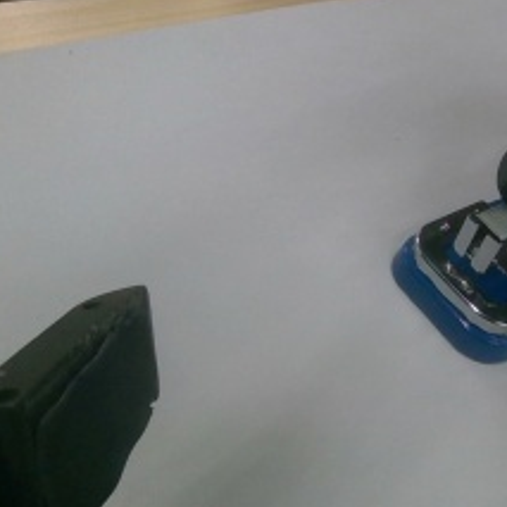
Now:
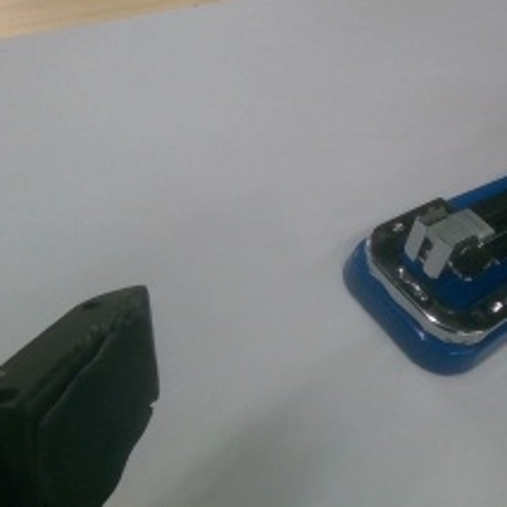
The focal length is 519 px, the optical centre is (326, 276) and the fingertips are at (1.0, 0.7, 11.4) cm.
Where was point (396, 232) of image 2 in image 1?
[443, 230]
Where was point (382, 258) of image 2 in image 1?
[430, 254]
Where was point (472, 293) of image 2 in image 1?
out of view
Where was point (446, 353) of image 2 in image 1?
[488, 343]
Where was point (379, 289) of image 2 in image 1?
[427, 282]
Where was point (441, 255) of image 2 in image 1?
[488, 252]
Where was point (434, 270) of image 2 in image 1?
[481, 265]
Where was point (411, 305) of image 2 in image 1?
[458, 298]
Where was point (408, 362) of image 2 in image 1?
[451, 351]
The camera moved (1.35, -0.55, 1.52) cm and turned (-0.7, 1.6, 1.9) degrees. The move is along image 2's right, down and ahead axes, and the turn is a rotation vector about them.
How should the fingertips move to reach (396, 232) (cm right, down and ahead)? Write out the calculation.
Same point in image 1: (443, 230)
Lens distortion: small
Corrected for the turn = (443, 230) rotated by (0.7, -1.6, -1.9) degrees = (426, 220)
Disparity in x = 426 - 396 = 30 px
Pixels from centre = 426 - 326 = 100 px
Depth = (focal length * move right - pixels from centre * move ahead) / disparity = (519 * 1.35 - 100 * 1.52) / 30 = (700.65 - 152) / 30 = 548.65 / 30 = 18.3 cm
Right of the camera = (x - centre x) * depth / focal length = (396 - 326) * 18.3 / 519 = 2.5 cm
Down from the camera = (y - centre y) * depth / focal length = (232 - 276) * 18.3 / 519 = -1.6 cm
Offset = (right, down, depth) - fingertips = (2.5, -1.6, 18.3) - (1.0, 0.7, 11.4) = (1.5, -2.3, 6.9) cm
Between the fingers? no
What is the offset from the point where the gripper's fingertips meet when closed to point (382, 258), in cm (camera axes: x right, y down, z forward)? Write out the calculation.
Same point in image 1: (430, 254)
Lens distortion: small
Corrected for the turn = (430, 254) rotated by (0.7, -1.6, -1.9) degrees = (414, 245)
Disparity in x = 414 - 382 = 32 px
Pixels from centre = 414 - 326 = 88 px
Depth = (focal length * move right - pixels from centre * move ahead) / disparity = (519 * 1.35 - 88 * 1.52) / 32 = (700.65 - 133.76) / 32 = 566.89 / 32 = 17.7 cm
Right of the camera = (x - centre x) * depth / focal length = (382 - 326) * 17.7 / 519 = 1.9 cm
Down from the camera = (y - centre y) * depth / focal length = (258 - 276) * 17.7 / 519 = -0.6 cm
Offset = (right, down, depth) - fingertips = (1.9, -0.6, 17.7) - (1.0, 0.7, 11.4) = (0.9, -1.3, 6.3) cm
Between the fingers? no
